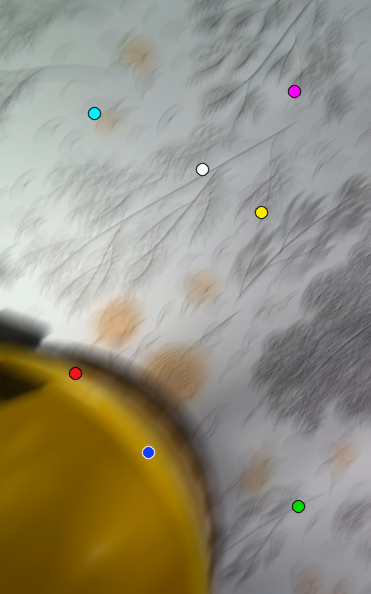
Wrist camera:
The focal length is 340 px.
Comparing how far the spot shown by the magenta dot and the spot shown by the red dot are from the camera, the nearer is the spot shown by the red dot.
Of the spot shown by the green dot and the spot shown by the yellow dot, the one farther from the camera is the spot shown by the yellow dot.
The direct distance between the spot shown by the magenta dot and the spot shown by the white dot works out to 2.9 inches.
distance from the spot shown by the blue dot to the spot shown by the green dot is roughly 5.5 inches
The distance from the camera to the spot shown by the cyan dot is 8.0 inches.
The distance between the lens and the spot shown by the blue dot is 2.7 inches.
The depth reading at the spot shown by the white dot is 7.9 inches.
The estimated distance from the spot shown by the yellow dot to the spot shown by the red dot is 5.9 inches.
